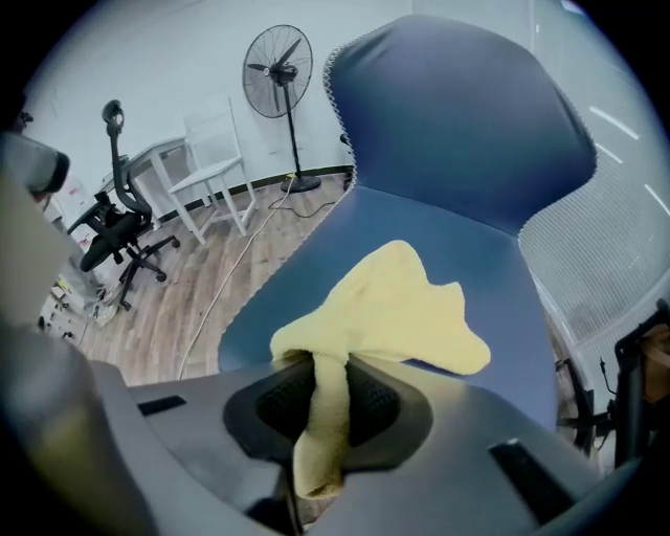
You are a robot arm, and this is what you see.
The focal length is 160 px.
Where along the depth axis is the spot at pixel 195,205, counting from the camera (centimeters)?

around 134.9 cm

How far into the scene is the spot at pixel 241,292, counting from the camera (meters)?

around 0.652 m

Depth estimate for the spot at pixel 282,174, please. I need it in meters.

around 1.492 m

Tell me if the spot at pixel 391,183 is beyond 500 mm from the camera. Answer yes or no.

no

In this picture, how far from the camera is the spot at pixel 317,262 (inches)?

around 7.0 in

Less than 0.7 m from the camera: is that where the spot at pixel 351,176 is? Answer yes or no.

no

